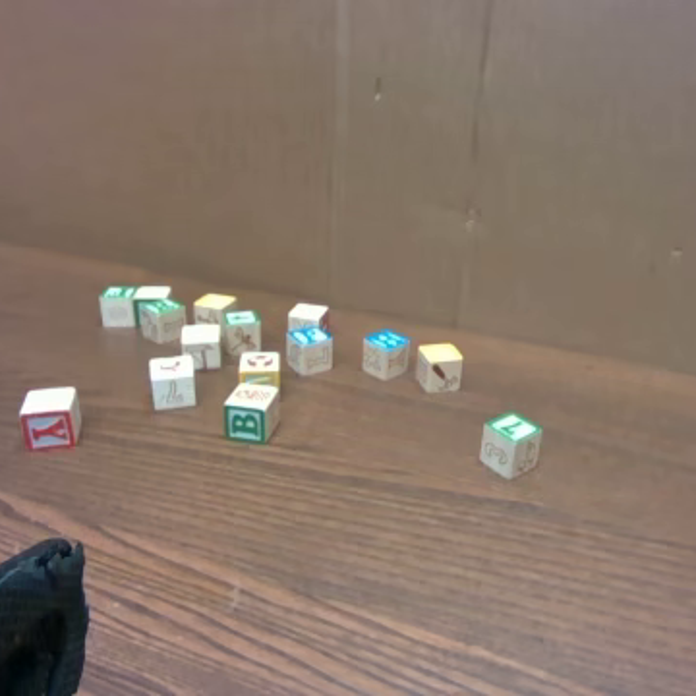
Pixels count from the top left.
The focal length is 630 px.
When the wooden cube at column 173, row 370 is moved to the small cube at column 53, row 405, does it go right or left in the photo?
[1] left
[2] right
[1]

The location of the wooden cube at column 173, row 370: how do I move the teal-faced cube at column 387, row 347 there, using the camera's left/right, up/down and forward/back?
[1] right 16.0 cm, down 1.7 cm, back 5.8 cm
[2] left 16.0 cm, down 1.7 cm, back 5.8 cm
[2]

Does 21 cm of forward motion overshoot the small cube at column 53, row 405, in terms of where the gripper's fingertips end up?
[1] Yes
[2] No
[2]

